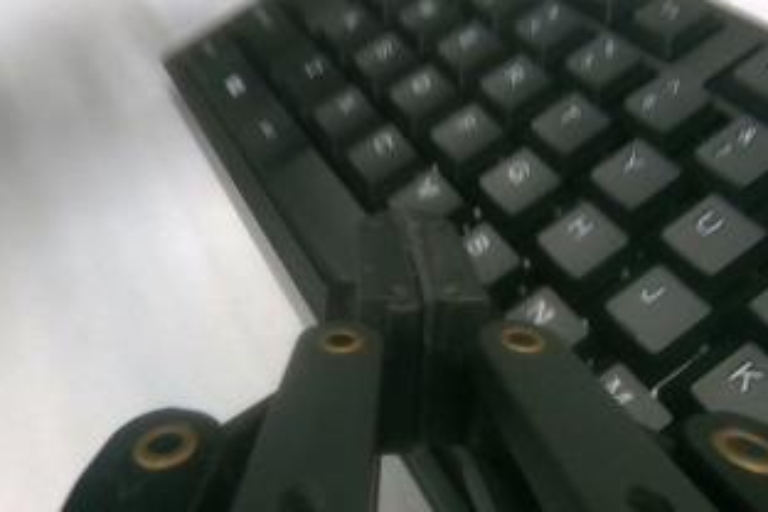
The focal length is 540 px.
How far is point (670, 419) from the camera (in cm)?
8.9
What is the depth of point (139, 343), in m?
0.145
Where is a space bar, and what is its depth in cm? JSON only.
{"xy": [321, 210], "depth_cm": 13.3}
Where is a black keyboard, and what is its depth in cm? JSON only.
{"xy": [476, 77], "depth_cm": 14.2}
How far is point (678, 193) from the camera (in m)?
0.110
